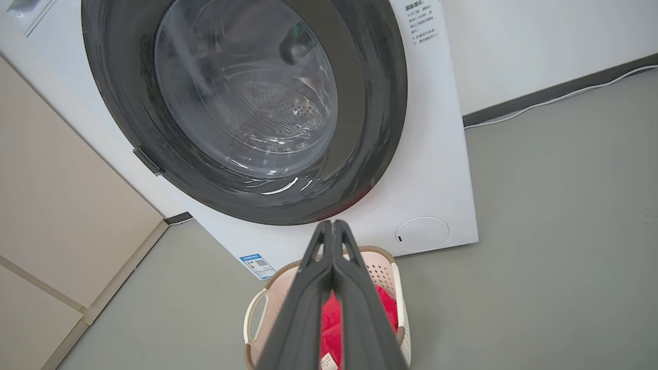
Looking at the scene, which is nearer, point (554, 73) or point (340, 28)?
point (340, 28)

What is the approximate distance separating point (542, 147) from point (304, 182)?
0.621 meters

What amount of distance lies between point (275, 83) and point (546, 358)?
567 millimetres

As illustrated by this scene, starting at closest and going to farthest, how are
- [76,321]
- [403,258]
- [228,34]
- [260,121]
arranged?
[228,34] → [260,121] → [403,258] → [76,321]

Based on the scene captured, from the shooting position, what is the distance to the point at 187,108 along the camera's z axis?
1.370ft

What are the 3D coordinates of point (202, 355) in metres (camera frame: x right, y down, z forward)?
(-0.314, 0.421, 0.611)

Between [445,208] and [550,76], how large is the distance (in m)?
0.605

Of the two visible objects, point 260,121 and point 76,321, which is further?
point 76,321

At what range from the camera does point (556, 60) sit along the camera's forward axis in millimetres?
668

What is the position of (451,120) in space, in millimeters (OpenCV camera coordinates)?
(174, -94, 353)

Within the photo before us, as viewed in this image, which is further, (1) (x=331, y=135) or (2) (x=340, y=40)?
(1) (x=331, y=135)

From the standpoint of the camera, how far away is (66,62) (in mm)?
375

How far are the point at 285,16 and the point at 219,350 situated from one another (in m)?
0.712

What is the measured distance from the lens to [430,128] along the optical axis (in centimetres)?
36.5

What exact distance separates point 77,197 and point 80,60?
2.386 feet

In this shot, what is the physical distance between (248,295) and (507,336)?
23.23 inches

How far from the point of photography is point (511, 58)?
2.230ft

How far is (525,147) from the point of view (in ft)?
2.124

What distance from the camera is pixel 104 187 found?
3.093 feet

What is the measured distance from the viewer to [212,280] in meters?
0.805

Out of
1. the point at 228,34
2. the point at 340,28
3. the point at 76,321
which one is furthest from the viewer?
the point at 76,321

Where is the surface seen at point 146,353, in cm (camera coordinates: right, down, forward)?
(-52.8, 48.4, 70.0)

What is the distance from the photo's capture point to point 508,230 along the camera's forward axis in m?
0.512
